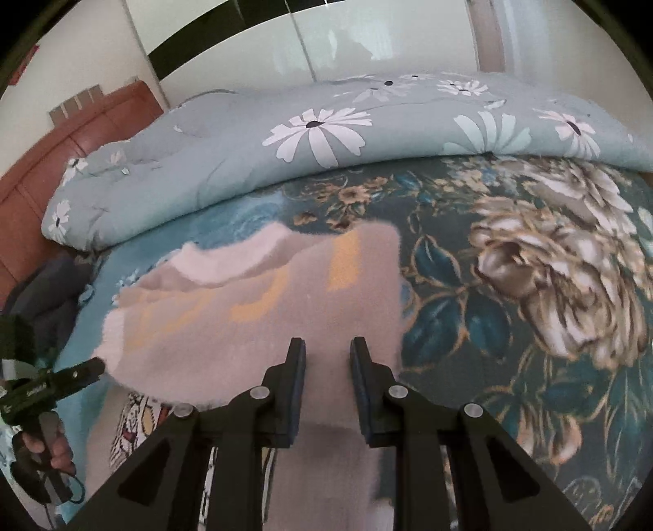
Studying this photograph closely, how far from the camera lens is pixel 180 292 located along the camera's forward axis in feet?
0.738

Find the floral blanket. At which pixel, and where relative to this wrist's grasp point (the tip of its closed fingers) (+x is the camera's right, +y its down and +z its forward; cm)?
(530, 266), offset (17.7, -4.8, 3.2)

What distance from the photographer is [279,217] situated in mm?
309

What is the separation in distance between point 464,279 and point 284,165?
28.9cm

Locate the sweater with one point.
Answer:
(253, 310)

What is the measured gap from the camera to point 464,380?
13.1 centimetres

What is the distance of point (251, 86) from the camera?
1150 millimetres

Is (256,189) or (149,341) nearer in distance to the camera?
(149,341)

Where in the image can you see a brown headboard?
(61, 138)

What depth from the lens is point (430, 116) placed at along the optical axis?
0.912 feet

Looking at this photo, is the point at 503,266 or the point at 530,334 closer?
the point at 530,334

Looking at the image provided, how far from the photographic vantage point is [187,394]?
0.497 feet

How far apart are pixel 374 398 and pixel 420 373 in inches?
3.18

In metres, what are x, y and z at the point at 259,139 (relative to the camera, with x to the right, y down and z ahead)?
(-0.118, -0.252, 0.389)

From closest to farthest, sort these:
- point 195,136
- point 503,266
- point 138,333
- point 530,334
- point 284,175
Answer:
point 530,334
point 503,266
point 138,333
point 284,175
point 195,136

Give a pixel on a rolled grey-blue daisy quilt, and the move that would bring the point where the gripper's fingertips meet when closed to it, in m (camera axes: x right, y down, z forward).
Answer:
[326,135], offset (0.001, -0.243, 0.187)

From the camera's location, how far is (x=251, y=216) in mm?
336

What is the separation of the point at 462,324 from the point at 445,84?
63.9 centimetres

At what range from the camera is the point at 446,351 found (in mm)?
147

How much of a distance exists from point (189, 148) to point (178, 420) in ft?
2.558

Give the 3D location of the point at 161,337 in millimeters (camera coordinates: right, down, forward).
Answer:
(-149, 53, 189)
